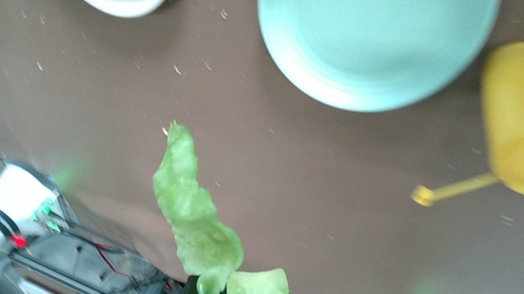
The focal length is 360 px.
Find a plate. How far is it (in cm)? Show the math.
Pixel: (370, 28)
Edge pixels: (261, 29), (490, 29)
Size in pixels = 490 - 261 = 229 px
Real size ≈ 19.8 cm
Depth = focal length * real size / size in pixels = 360 * 19.8 / 229 = 31.1 cm
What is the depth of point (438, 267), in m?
0.525
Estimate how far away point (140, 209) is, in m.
0.794
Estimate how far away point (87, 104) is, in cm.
62.0
